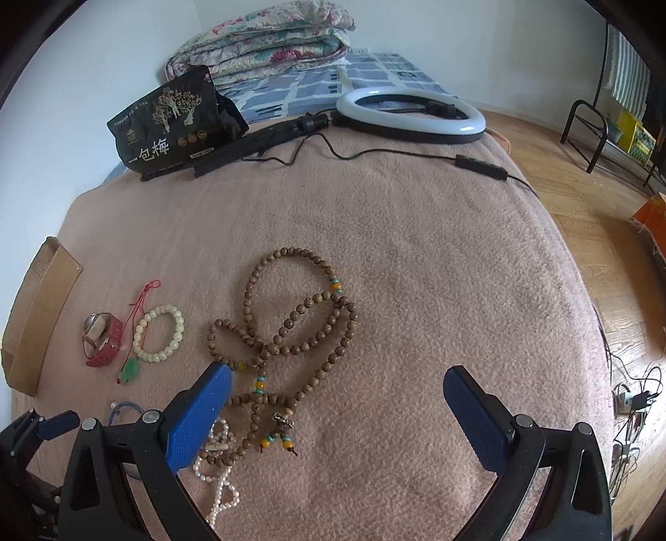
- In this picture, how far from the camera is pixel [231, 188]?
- Around 11.0 in.
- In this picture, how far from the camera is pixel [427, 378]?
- Around 5.9 in.
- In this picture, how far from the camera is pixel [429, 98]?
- Around 15.1 in.
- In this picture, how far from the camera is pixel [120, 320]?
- Around 7.9 in.
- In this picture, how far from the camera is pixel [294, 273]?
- Around 8.0 in.
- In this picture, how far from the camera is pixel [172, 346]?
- Around 7.0 in.
